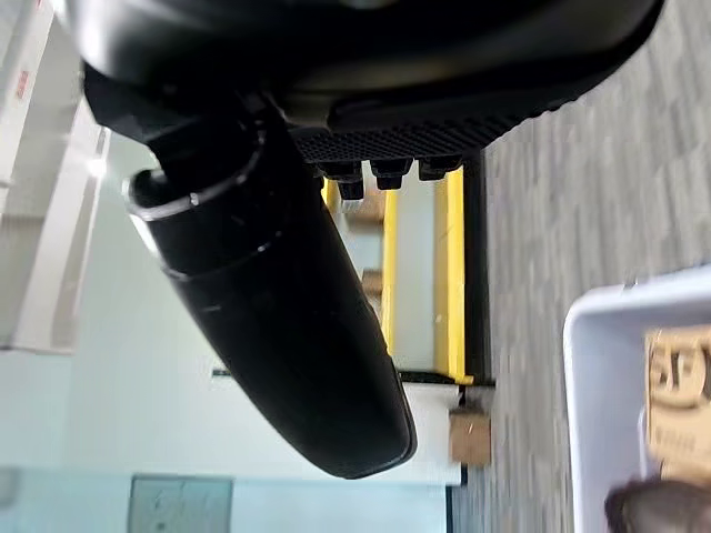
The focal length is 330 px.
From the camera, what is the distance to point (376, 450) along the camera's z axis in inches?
3.16

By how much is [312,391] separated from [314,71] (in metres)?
0.055

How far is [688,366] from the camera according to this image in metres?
0.303

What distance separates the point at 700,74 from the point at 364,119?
1171mm

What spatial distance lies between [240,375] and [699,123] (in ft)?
3.799

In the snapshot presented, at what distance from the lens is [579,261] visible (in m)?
1.191

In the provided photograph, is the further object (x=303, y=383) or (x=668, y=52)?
(x=668, y=52)

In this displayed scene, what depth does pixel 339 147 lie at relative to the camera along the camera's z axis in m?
0.075

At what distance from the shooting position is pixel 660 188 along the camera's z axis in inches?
34.38

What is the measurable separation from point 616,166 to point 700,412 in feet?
3.320

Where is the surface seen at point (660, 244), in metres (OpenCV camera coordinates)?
(0.797, -0.079, 0.865)

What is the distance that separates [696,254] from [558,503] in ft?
3.261

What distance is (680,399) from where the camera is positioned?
0.308m

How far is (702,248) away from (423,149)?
3.401ft

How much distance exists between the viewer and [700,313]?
0.302m

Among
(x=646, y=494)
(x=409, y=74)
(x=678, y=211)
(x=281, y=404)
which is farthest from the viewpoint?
(x=678, y=211)

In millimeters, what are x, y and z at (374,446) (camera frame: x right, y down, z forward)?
(5, 41, 80)

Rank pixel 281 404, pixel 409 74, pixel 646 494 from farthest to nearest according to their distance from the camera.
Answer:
pixel 646 494 > pixel 281 404 > pixel 409 74

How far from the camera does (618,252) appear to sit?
100.7 centimetres

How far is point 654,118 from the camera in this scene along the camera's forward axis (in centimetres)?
89.9

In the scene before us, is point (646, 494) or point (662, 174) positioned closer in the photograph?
point (646, 494)

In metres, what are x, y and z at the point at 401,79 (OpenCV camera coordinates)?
(0.007, -0.028, 0.048)

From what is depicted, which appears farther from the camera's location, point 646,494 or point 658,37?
point 658,37
